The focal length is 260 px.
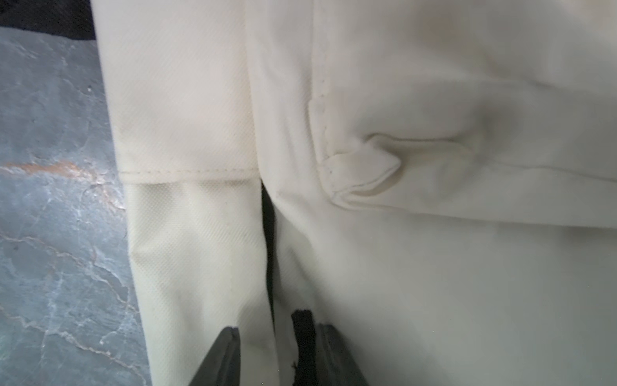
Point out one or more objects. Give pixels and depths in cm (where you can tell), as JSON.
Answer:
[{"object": "backpack", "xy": [438, 281]}, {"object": "grey marbled bench", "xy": [10, 219], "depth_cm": 11.0}]

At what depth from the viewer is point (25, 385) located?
0.123m

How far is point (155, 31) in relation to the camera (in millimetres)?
80

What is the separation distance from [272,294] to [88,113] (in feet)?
0.376

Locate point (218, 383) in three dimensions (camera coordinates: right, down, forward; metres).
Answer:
(-0.024, 0.047, 0.067)

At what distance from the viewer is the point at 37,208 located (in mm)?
112

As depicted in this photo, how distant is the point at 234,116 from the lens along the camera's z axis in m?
0.089

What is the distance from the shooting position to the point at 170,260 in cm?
9.3

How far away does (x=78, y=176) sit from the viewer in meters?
0.114

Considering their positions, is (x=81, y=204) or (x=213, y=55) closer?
(x=213, y=55)

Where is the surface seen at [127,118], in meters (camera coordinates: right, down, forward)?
(-0.063, -0.024, 0.084)

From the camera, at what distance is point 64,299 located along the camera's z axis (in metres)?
0.121

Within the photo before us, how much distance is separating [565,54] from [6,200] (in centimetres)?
23.2

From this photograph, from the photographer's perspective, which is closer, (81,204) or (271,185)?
(271,185)

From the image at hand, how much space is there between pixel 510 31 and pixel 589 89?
0.032m

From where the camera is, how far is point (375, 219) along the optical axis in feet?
0.336

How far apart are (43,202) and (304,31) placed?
0.140m
